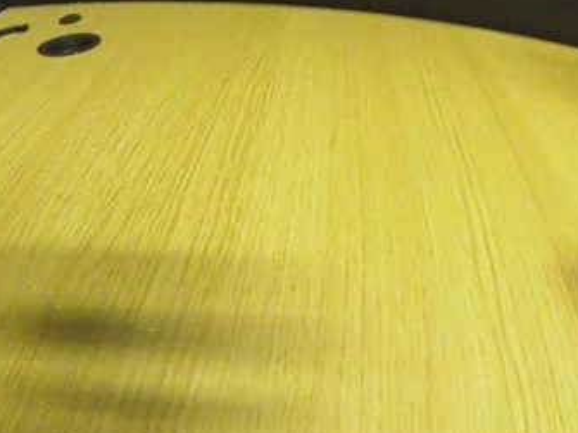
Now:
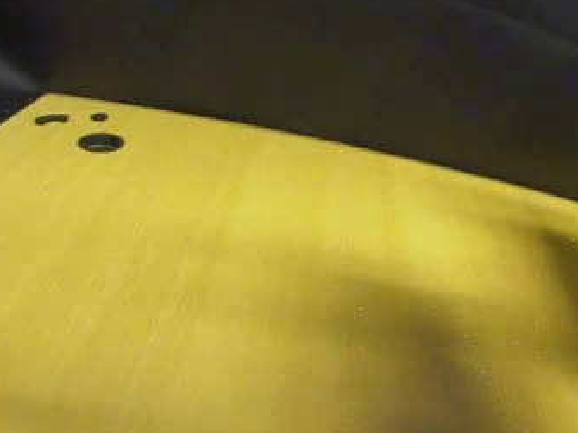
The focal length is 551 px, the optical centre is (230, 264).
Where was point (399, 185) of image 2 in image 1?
[492, 67]
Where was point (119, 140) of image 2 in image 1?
[94, 39]
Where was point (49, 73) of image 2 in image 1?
out of view
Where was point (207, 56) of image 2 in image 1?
out of view
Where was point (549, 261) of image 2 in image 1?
out of view
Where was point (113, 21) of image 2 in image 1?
out of view
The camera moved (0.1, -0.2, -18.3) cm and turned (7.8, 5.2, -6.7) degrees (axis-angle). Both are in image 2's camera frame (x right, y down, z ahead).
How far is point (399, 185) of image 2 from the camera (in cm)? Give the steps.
Match in image 1: (492, 67)
Lens distortion: too large to triangulate
Estimated depth ≈ 63.2 cm
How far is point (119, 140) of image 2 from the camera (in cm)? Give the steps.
Match in image 1: (94, 39)
Lens distortion: too large to triangulate
Estimated depth ≈ 61.9 cm
